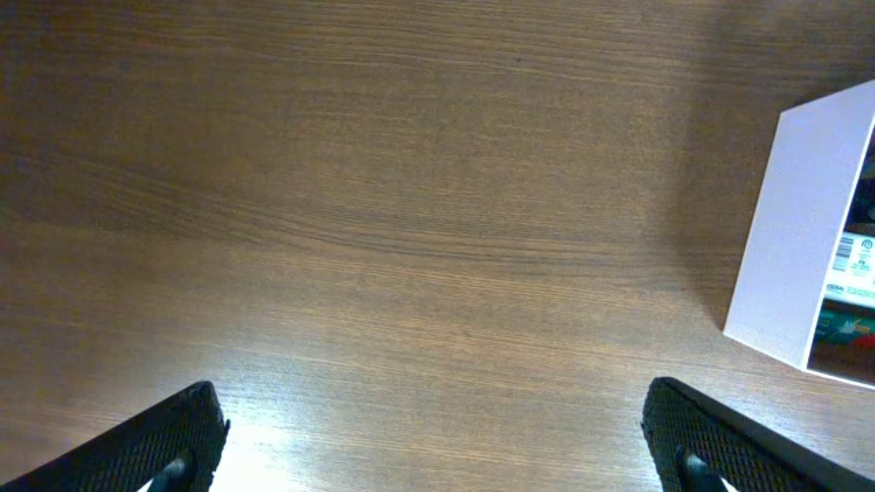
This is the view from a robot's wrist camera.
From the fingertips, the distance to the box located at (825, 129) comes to 36.0 cm.
